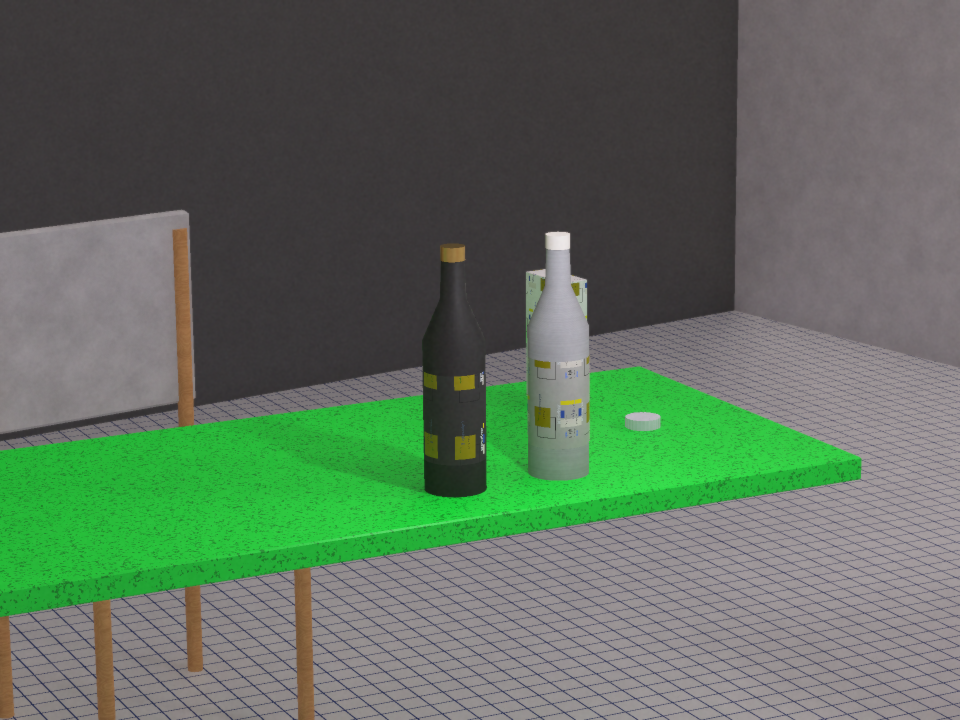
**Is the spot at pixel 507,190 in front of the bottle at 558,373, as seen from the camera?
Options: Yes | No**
No

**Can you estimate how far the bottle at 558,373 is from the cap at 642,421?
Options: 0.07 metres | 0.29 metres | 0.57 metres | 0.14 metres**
0.29 metres

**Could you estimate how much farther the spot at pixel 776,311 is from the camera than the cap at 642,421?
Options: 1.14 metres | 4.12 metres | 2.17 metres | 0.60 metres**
4.12 metres

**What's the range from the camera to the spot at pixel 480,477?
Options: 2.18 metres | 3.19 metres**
3.19 metres

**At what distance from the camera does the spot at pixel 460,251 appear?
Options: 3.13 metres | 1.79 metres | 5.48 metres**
3.13 metres

